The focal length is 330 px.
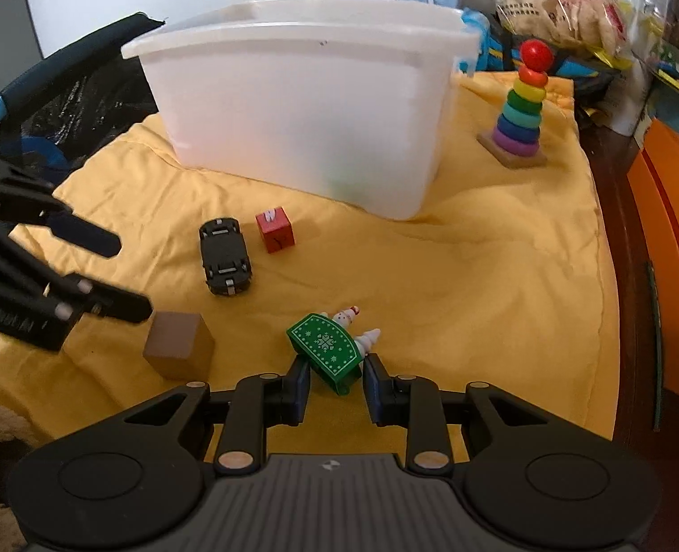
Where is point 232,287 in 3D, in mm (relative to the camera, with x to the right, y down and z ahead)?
(-66, 7, 198)

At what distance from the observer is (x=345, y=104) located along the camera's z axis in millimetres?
179

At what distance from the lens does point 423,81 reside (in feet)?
0.494

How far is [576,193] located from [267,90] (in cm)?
27.5

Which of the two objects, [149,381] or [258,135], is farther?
[258,135]

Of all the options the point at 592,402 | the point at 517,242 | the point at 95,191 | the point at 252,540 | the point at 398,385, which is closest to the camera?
the point at 252,540

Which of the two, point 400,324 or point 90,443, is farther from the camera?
point 400,324

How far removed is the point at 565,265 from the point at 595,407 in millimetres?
104

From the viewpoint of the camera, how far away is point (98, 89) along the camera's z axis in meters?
0.662

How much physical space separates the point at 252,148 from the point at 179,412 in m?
0.220

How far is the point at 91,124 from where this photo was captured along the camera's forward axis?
2.228 feet

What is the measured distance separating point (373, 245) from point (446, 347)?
86 mm

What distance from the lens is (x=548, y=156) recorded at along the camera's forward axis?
29.5cm

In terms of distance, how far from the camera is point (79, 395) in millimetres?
158

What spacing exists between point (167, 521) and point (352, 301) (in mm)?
169

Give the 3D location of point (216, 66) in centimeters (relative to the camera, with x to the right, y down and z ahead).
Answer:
(-8.3, -14.4, 18.4)

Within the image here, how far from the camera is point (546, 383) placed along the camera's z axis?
0.158m

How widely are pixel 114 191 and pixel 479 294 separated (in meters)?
0.351

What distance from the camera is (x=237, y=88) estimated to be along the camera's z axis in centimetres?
19.6

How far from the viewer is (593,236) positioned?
0.217 metres

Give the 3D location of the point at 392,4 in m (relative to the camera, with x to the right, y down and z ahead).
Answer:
(0.050, -0.256, 0.235)

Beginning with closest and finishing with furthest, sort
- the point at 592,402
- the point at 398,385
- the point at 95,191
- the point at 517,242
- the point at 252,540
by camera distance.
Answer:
the point at 252,540
the point at 398,385
the point at 592,402
the point at 517,242
the point at 95,191

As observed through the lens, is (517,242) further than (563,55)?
No
